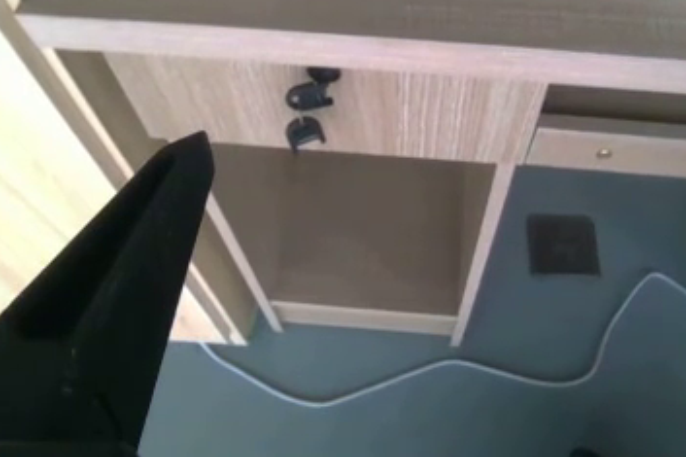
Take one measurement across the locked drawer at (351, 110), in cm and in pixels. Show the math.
Physical size ≈ 29.0 cm
Endpoints: (126, 94), (533, 123)
Size in the image = √((533 − 126)² + (123 − 94)²) = 408 px
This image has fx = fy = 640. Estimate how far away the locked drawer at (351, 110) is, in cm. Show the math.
Distance from the camera = focal length × physical size ÷ size in the image = 640 × 29.0 ÷ 408 = 45.5 cm
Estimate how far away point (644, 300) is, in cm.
106.7
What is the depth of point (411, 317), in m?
0.903
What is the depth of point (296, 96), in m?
0.409
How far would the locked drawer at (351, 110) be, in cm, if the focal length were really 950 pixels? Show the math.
Distance from the camera = focal length × physical size ÷ size in the image = 950 × 29.0 ÷ 408 = 67.5 cm
